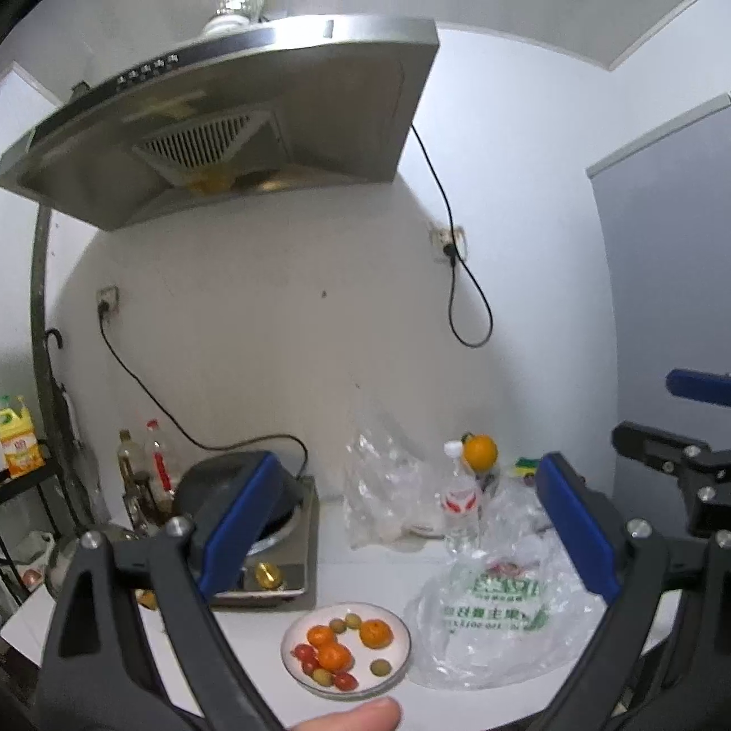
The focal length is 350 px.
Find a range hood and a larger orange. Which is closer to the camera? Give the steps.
Range hood: at (303, 100), depth ≈ 46.8 cm
Larger orange: at (481, 452), depth ≈ 79.5 cm
Depths: 46.8 < 79.5
Closer to the camera: range hood
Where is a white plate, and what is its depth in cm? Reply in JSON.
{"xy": [397, 650], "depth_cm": 34.2}
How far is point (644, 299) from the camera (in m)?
0.625
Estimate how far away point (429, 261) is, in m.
0.864
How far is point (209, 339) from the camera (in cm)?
78.5
